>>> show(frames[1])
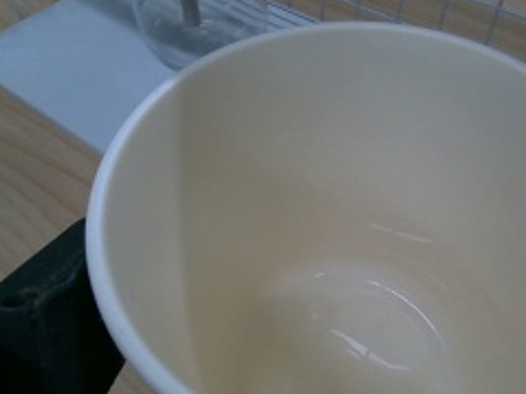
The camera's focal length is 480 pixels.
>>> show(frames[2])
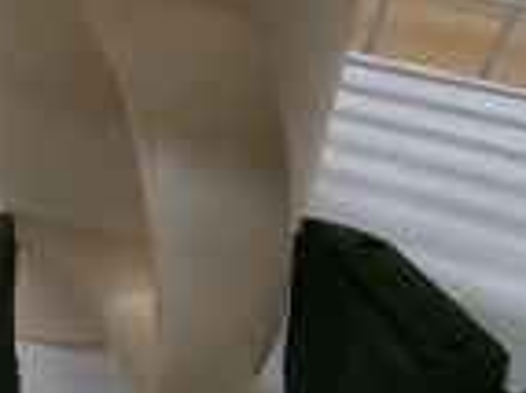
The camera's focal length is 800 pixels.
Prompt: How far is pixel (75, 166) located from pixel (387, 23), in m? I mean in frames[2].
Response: 0.149

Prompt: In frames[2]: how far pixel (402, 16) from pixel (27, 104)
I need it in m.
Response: 0.159

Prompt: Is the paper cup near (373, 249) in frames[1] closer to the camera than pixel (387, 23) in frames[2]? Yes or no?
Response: yes

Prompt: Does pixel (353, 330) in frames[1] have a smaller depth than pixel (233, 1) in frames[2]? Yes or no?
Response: no

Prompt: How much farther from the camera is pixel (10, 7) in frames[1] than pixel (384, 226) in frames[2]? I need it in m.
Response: 0.204

